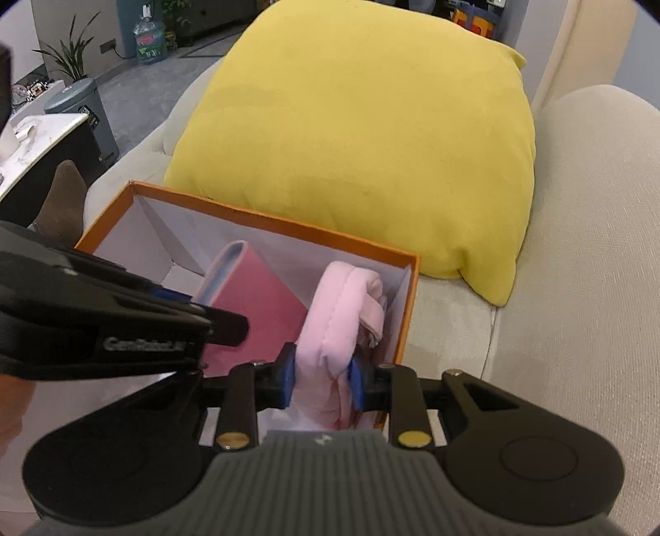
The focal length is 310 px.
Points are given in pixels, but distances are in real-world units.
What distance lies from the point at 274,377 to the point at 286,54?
13.65 inches

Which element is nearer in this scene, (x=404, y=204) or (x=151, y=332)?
(x=151, y=332)

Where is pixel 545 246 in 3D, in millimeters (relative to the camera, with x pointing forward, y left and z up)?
(277, -241, 34)

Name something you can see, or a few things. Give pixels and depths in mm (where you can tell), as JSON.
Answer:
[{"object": "grey bin", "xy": [79, 104]}, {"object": "white-topped table", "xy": [38, 132]}, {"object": "wall", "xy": [407, 297], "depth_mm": 154}, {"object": "water bottle", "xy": [151, 40]}, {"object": "brown shoe", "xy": [62, 198]}, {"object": "soft pink pouch", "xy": [343, 314], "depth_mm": 128}]

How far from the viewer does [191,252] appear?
0.803 ft

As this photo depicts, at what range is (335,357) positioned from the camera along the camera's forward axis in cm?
11.8

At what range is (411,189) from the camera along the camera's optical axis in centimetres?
26.0

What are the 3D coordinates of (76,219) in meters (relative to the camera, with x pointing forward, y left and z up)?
(0.342, 0.377, 0.088)

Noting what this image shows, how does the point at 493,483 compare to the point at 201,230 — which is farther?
the point at 201,230

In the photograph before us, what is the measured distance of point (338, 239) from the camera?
18.0 centimetres

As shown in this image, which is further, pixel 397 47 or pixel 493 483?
pixel 397 47

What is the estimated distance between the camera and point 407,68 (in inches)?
10.33

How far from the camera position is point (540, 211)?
11.99 inches

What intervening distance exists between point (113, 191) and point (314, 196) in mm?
343

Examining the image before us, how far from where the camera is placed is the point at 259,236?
198 mm

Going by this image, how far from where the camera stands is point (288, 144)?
27.2 centimetres

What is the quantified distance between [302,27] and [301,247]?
0.309 metres

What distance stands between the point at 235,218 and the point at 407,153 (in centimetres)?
16.6
